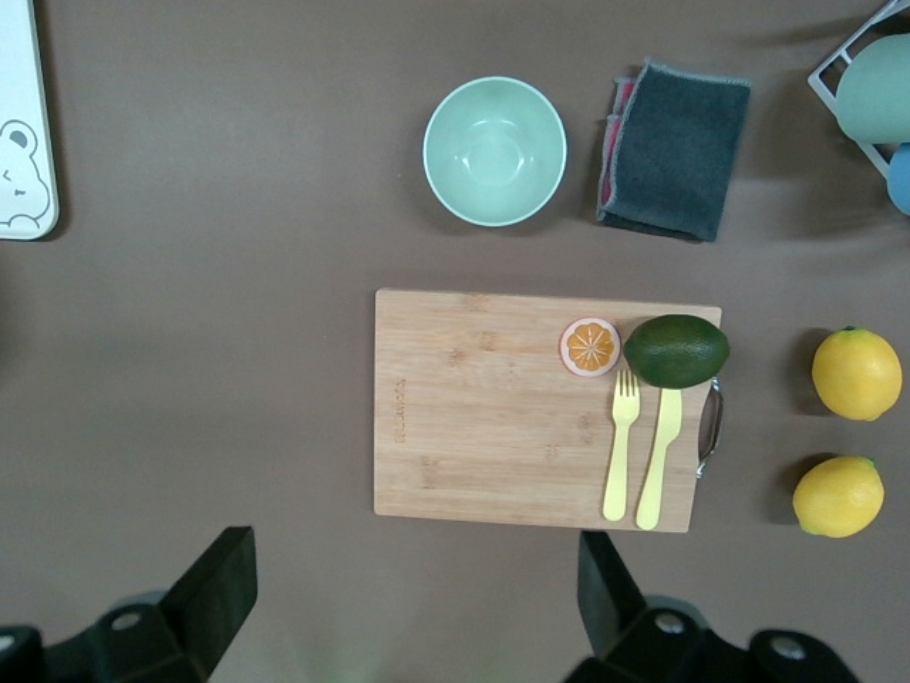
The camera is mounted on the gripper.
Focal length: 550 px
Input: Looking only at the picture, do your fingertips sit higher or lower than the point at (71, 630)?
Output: higher
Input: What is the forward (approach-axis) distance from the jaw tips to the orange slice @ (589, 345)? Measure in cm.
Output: 36.4
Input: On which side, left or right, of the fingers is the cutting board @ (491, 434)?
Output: right
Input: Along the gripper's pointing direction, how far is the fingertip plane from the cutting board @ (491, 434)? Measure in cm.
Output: 38.3
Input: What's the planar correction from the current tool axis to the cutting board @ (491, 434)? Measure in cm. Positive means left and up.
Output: -4.7, -7.6
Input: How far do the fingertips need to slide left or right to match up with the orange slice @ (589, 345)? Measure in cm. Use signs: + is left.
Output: -13.9
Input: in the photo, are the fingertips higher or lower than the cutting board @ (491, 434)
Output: lower
